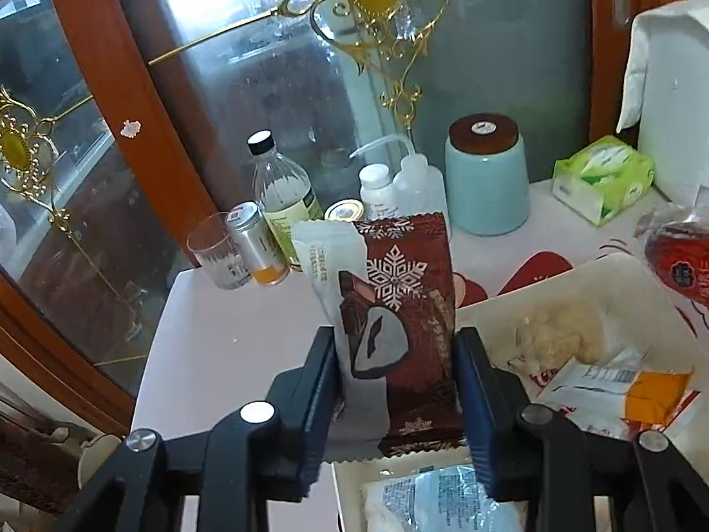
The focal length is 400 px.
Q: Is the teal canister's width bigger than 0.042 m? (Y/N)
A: Y
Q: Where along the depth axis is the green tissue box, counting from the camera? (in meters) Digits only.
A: 0.461
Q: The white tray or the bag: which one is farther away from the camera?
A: white tray
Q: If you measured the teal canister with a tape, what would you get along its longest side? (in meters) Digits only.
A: 0.159
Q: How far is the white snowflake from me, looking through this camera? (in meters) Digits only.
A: 0.116
